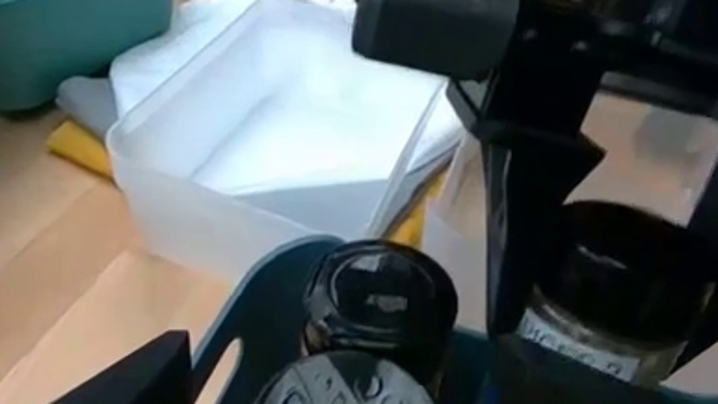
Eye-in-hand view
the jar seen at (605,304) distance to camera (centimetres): 16.9
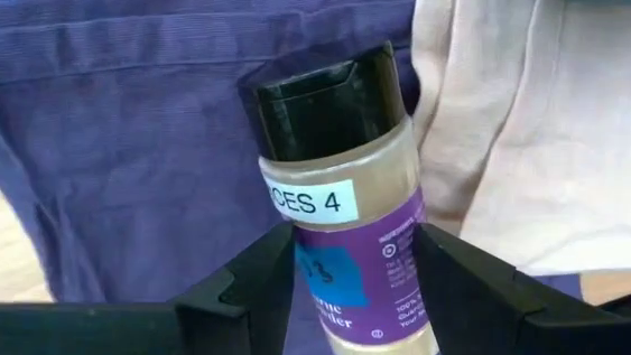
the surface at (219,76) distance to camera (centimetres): 11.1
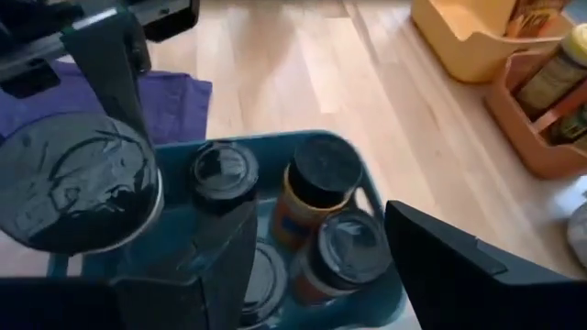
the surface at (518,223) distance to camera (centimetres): 31.1
